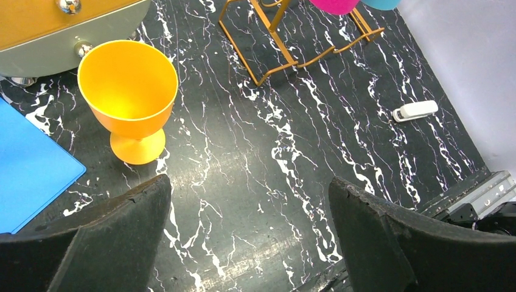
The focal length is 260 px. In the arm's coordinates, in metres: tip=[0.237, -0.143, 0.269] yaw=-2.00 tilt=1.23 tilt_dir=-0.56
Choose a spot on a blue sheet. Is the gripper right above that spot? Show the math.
Blue sheet: at (30, 164)
Going straight down, the gripper lands at: (188, 215)
Gap right in the picture ≈ -0.200 m
Gap up in the picture ≈ 0.053 m
Picture right, in the arm's axes = (cos(yaw), sin(yaw)) = (cos(-2.00), sin(-2.00)) = (-0.416, -0.909)
Picture up, in the arm's axes = (-sin(yaw), cos(yaw)) = (0.909, -0.416)
Move = gap right × picture right + gap up × picture up = -0.200 × (-0.416, -0.909) + 0.053 × (0.909, -0.416) = (0.131, 0.160) m
New position = tip + move = (0.237, -0.143) + (0.131, 0.160) = (0.368, 0.017) m
Length of the move = √(0.131² + 0.160²) = 0.207 m
Lined up (within 0.02 m)? 0.207 ≥ 0.02, so no
